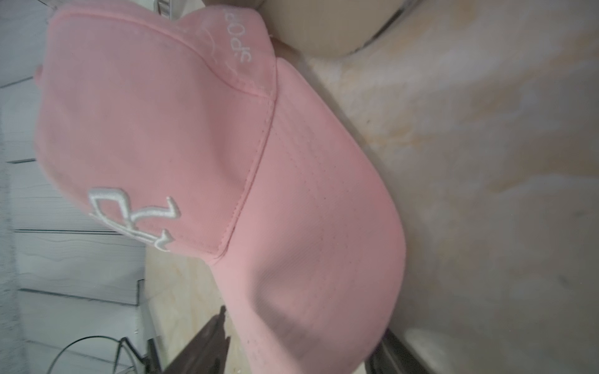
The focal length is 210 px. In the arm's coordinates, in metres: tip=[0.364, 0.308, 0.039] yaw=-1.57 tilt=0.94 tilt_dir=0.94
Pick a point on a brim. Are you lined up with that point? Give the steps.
Brim: pixel (342, 218)
Spot straight below the gripper: (327, 304)
Error right in the picture ≈ 0.020 m
Error up in the picture ≈ 0.043 m
Picture right, in the arm's axes = (cos(yaw), sin(yaw)) = (cos(-1.57), sin(-1.57)) = (0.001, -1.000)
Picture up, in the arm's axes = (-sin(yaw), cos(yaw)) = (1.000, 0.001)
Move = error right × picture right + error up × picture up = 0.020 × (0.001, -1.000) + 0.043 × (1.000, 0.001) = (0.043, -0.020) m
New position = tip + move = (0.364, 0.308) + (0.043, -0.020) = (0.407, 0.288) m
Length of the move = √(0.043² + (-0.020)²) = 0.047 m
Lined up (within 0.02 m)? 0.047 ≥ 0.02, so no
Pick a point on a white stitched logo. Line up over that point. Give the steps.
White stitched logo: pixel (98, 194)
Spot straight below the gripper: (327, 304)
Error right in the picture ≈ -0.048 m
Error up in the picture ≈ 0.052 m
Picture right, in the arm's axes = (cos(yaw), sin(yaw)) = (cos(-1.57), sin(-1.57)) = (0.001, -1.000)
Picture up, in the arm's axes = (-sin(yaw), cos(yaw)) = (1.000, 0.001)
Move = error right × picture right + error up × picture up = -0.048 × (0.001, -1.000) + 0.052 × (1.000, 0.001) = (0.052, 0.048) m
New position = tip + move = (0.364, 0.308) + (0.052, 0.048) = (0.416, 0.356) m
Length of the move = √(0.052² + 0.048²) = 0.071 m
Lined up to begin with (within 0.02 m)? 0.071 ≥ 0.02, so no
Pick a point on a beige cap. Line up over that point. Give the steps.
Beige cap: pixel (325, 27)
Spot straight below the gripper: (327, 304)
Error right in the picture ≈ 0.009 m
Error up in the picture ≈ 0.127 m
Picture right, in the arm's axes = (cos(yaw), sin(yaw)) = (cos(-1.57), sin(-1.57)) = (0.001, -1.000)
Picture up, in the arm's axes = (-sin(yaw), cos(yaw)) = (1.000, 0.001)
Move = error right × picture right + error up × picture up = 0.009 × (0.001, -1.000) + 0.127 × (1.000, 0.001) = (0.127, -0.009) m
New position = tip + move = (0.364, 0.308) + (0.127, -0.009) = (0.491, 0.299) m
Length of the move = √(0.127² + (-0.009)²) = 0.127 m
Lined up to begin with (within 0.02 m)? 0.127 ≥ 0.02, so no
